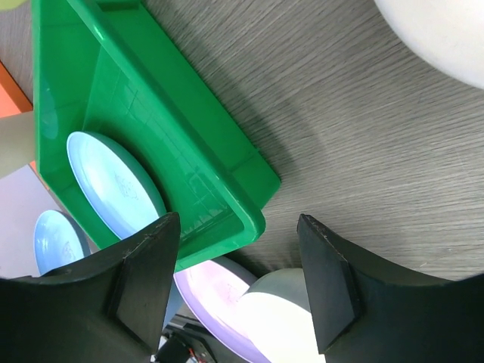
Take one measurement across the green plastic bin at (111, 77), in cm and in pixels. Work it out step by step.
Real span ≈ 24.1 cm
Opposite edges: (32, 15), (221, 254)
Apparent span = √((221 - 32)² + (254 - 15)²) = 305 px
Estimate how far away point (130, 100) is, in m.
0.320
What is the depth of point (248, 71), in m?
0.213
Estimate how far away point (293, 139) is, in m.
0.220
